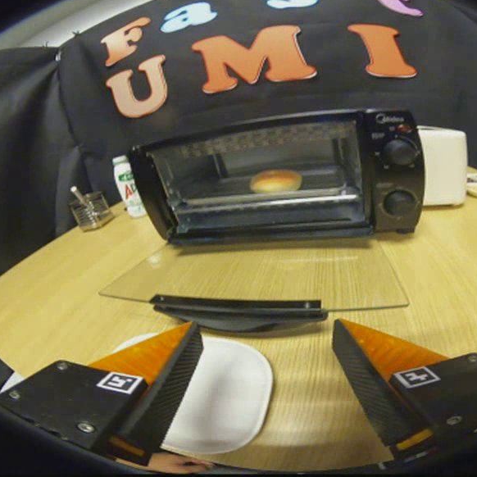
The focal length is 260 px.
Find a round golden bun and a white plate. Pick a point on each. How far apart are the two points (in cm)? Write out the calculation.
Round golden bun: at (276, 179), depth ≈ 36.7 cm
White plate: at (224, 396), depth ≈ 14.6 cm
Gap across the image ≈ 21.7 cm
Depth gap = 36.7 − 14.6 = 22.1 cm
Straight-line distance = √(gap across the image² + depth gap²) = √(21.7² + 22.1²) = 31.0 cm
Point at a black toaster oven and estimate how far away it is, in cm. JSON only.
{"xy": [397, 174], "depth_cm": 26.3}
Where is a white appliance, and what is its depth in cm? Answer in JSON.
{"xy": [445, 165], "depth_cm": 32.7}
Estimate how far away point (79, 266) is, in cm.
40.6
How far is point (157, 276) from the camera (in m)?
0.333
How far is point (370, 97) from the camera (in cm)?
67.3
